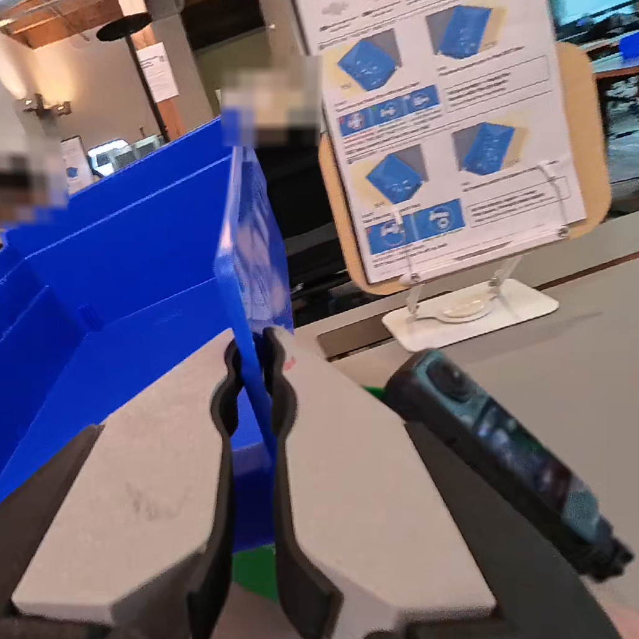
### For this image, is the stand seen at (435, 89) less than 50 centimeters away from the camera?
Nope.

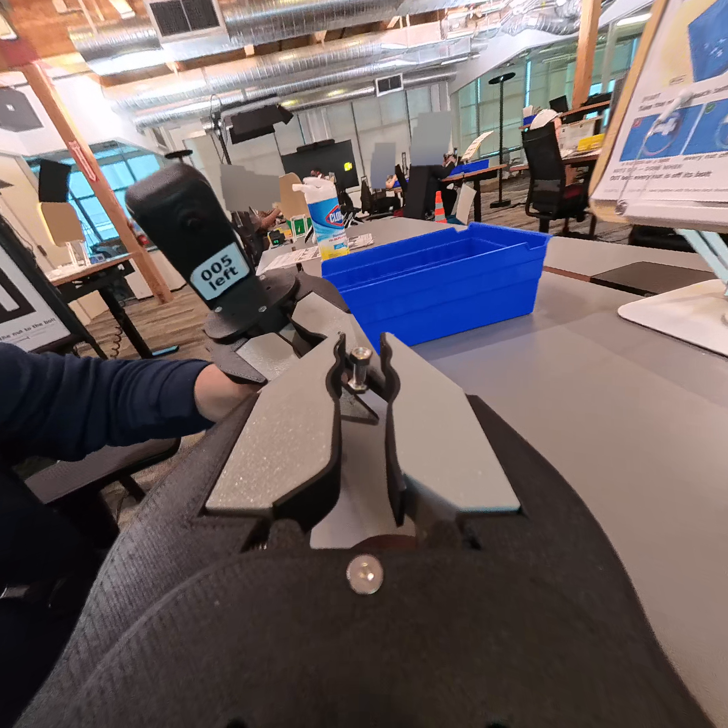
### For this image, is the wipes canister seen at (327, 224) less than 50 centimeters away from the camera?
Nope.

